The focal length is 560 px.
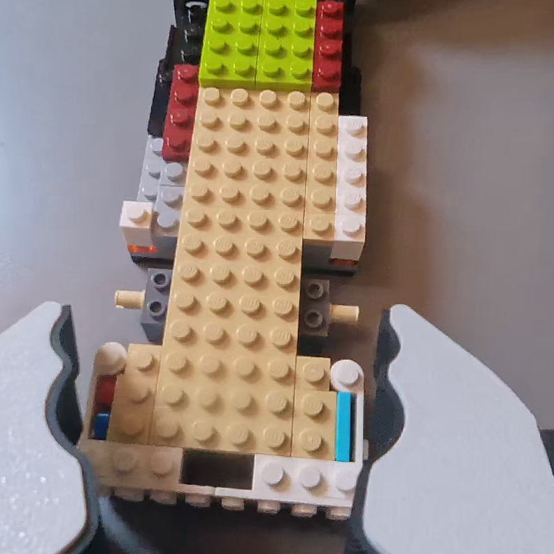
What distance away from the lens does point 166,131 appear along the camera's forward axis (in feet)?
0.537

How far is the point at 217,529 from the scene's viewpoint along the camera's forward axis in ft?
0.431

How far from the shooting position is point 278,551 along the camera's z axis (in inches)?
5.12

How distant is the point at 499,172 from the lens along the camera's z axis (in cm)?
18.5

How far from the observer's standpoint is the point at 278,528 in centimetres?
13.3
